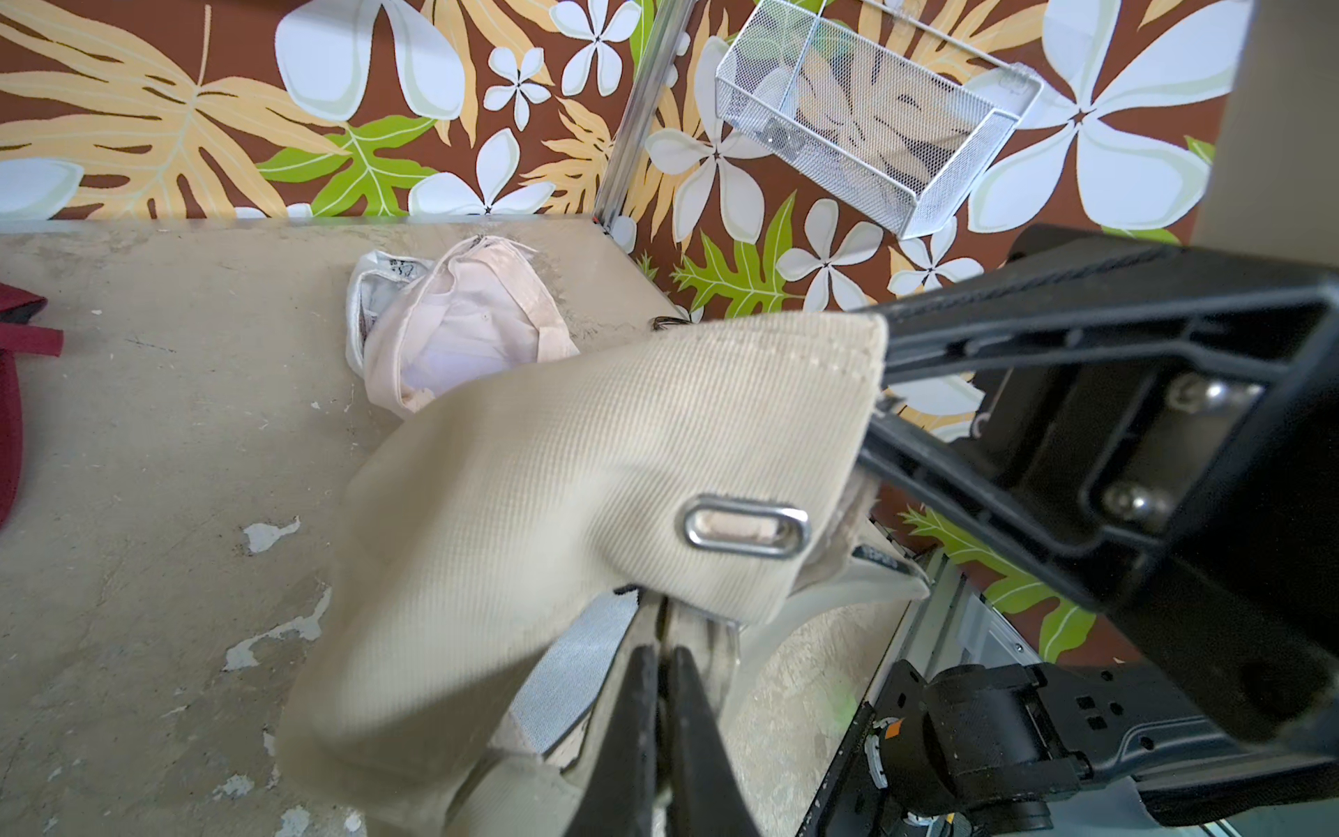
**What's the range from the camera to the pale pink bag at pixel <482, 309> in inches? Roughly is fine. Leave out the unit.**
19

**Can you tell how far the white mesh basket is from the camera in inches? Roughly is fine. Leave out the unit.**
21

